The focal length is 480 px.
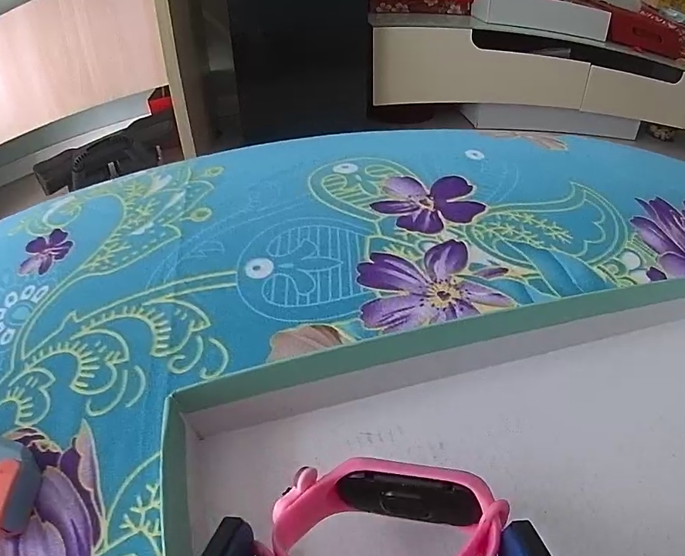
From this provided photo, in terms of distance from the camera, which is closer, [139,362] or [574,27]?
[139,362]

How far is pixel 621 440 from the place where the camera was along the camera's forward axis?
16.2 centimetres

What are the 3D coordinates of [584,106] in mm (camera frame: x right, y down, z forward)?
(719, -580, 1280)

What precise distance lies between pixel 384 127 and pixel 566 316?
1.235m

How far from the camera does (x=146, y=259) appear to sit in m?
0.259

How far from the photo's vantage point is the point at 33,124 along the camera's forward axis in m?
1.160

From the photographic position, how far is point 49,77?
1.083 meters

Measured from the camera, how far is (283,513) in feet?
0.367

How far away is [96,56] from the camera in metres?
1.092

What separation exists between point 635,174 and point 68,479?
41.6 cm

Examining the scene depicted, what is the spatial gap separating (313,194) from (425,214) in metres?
0.069

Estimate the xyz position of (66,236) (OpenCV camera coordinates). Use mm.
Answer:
(-184, -39, 283)

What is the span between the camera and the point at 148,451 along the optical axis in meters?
0.174

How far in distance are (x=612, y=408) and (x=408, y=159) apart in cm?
21.0

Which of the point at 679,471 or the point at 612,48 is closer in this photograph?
the point at 679,471

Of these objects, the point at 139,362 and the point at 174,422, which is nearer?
the point at 174,422

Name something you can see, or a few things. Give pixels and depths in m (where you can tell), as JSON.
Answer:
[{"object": "black cabinet", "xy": [296, 11], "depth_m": 1.004}, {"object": "shallow box", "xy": [516, 313], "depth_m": 0.180}, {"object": "blue floral cloth", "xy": [206, 259], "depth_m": 0.253}, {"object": "pink watch band", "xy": [384, 543]}]

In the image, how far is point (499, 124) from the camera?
136.6 cm
